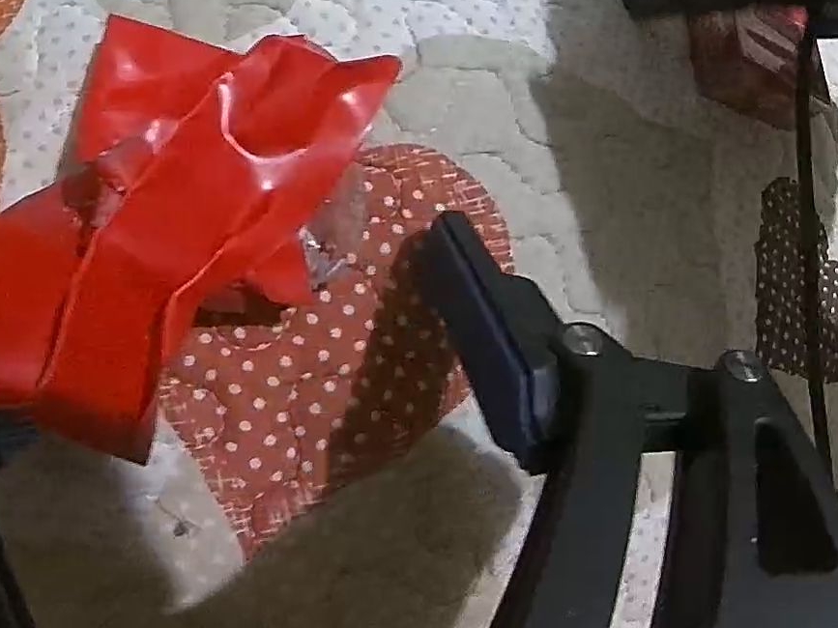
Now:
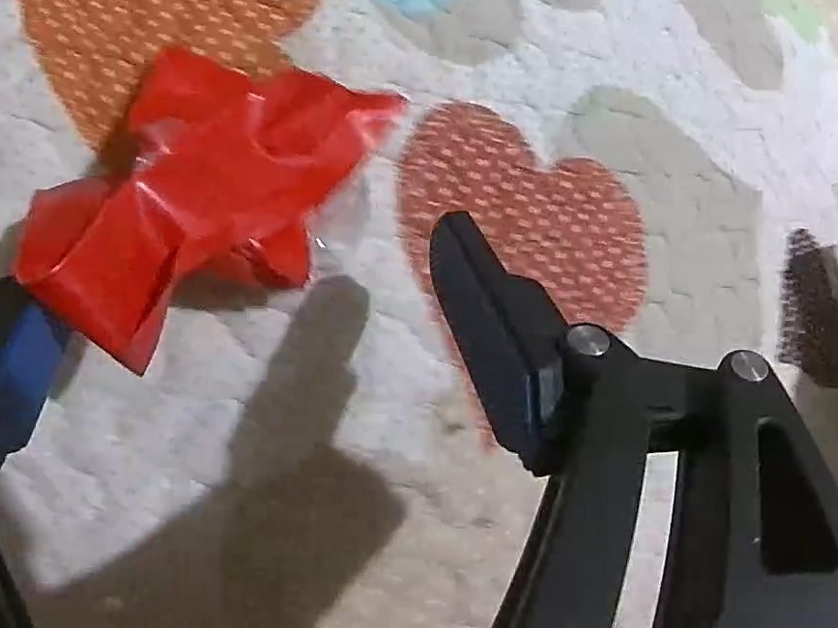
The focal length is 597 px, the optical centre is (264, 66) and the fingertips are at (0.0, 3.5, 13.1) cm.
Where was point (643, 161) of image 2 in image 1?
[508, 133]
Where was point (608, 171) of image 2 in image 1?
[443, 157]
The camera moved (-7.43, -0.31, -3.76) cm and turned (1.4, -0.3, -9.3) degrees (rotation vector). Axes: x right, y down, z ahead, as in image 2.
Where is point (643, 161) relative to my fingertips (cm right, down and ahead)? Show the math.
Match in image 1: (508, 133)
Lens distortion: too large to triangulate
Estimated depth: about 17.7 cm
Right of the camera: about 13.3 cm
Down from the camera: about 3.4 cm
From the fingertips = (right, down, depth) - fingertips = (13.3, 3.4, 17.7) - (0.0, 3.5, 13.1) = (13.3, -0.1, 4.6) cm
If I closed now, would that point be between the fingertips? no
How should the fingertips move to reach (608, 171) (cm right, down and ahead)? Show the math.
Match in image 1: (443, 157)
Lens distortion: too large to triangulate
Estimated depth: about 17.1 cm
Right of the camera: about 11.4 cm
Down from the camera: about 3.5 cm
From the fingertips = (right, down, depth) - fingertips = (11.4, 3.5, 17.1) - (0.0, 3.5, 13.1) = (11.4, 0.0, 4.0) cm
If I closed now, would that point be between the fingertips? no
